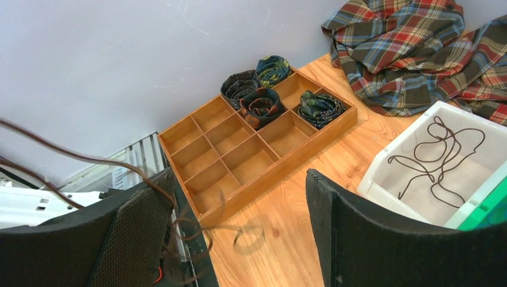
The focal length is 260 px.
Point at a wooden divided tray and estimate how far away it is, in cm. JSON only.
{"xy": [231, 161], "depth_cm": 50.3}
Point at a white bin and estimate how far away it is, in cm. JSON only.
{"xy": [472, 180], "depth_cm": 37.2}
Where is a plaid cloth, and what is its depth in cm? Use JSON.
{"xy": [411, 64], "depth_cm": 50.8}
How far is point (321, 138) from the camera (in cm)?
46.6
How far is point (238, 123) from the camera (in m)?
0.571
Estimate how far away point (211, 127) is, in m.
0.608
